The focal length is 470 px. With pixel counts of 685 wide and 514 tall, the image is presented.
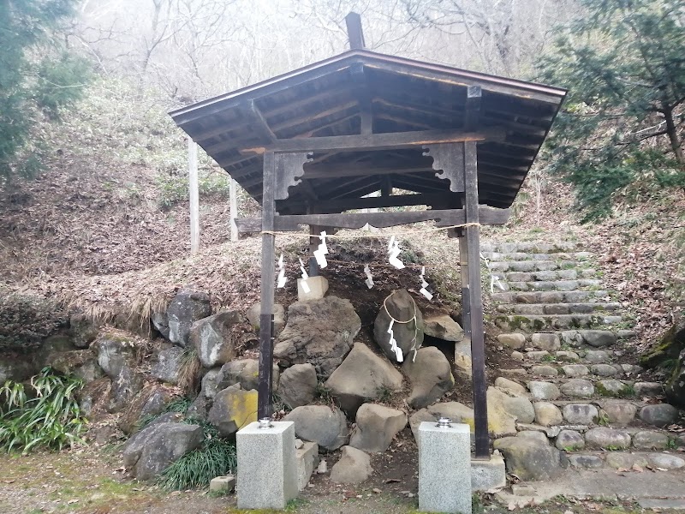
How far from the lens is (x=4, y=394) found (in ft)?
24.1

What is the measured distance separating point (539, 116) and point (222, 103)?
3366 millimetres

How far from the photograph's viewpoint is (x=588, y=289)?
8.84 m

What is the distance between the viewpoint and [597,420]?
5.80m

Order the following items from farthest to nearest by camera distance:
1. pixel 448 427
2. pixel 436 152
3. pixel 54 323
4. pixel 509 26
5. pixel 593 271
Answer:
pixel 509 26 > pixel 593 271 > pixel 54 323 > pixel 436 152 > pixel 448 427

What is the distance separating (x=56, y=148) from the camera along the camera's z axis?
42.9ft

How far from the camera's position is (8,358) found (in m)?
7.56

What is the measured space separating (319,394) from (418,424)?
1.31 m

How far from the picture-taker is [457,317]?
25.5 feet

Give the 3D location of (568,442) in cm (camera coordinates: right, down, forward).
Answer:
(267, 219, 552)

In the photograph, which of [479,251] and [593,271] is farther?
[593,271]

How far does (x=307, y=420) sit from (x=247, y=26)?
2181 centimetres

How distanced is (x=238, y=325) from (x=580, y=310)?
583cm

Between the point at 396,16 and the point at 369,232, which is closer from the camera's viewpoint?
the point at 369,232

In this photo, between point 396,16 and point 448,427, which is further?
point 396,16

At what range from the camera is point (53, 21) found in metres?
8.66

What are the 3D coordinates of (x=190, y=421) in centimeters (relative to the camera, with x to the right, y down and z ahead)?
(-202, 219, 620)

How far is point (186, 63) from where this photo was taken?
21.3 meters

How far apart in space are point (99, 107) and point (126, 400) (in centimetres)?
1329

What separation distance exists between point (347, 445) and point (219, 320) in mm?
2719

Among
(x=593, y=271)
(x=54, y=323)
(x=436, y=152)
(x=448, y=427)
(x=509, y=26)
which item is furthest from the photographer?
(x=509, y=26)

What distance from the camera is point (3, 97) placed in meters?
8.51

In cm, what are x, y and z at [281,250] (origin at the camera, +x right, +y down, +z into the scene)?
(-124, -13, 945)
